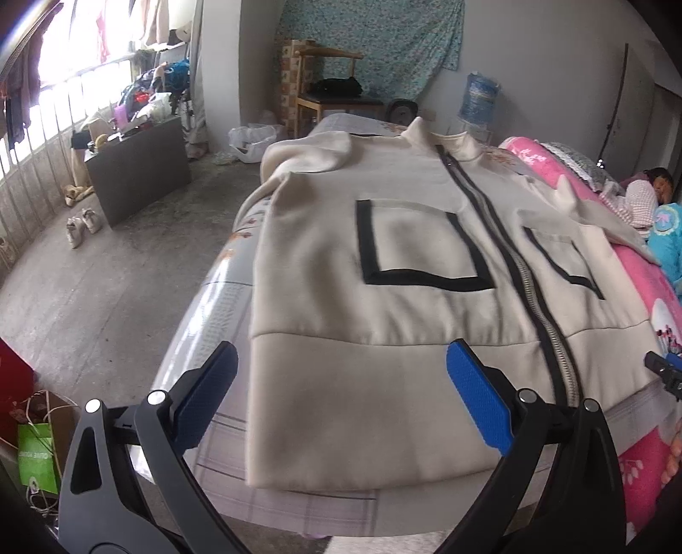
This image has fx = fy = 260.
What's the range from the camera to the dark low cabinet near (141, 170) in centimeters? 93 cm
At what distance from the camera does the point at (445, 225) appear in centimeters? 27 cm
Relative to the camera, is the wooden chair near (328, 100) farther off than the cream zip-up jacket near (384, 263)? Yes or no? yes
